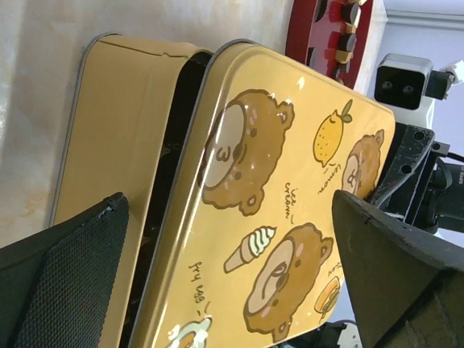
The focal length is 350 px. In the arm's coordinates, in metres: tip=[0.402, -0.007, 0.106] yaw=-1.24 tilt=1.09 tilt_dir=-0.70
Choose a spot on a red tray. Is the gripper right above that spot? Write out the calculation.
Red tray: pixel (321, 37)
Going straight down, the gripper lands at: (216, 195)
Error right in the image ≈ 0.369 m
Error up in the image ≈ 0.043 m
Image right, in the arm's axes = (cos(yaw), sin(yaw)) = (cos(-1.24), sin(-1.24)) = (0.325, -0.946)
Image up, in the arm's axes = (-sin(yaw), cos(yaw)) = (0.946, 0.325)
Move = error right × image right + error up × image up = 0.369 × (0.325, -0.946) + 0.043 × (0.946, 0.325) = (0.161, -0.335) m
Goal = tip + move = (0.402, -0.007) + (0.161, -0.335) = (0.563, -0.342) m
Length of the move = √(0.161² + (-0.335)²) = 0.372 m
Lined up (within 0.02 m)? 0.372 ≥ 0.02, so no
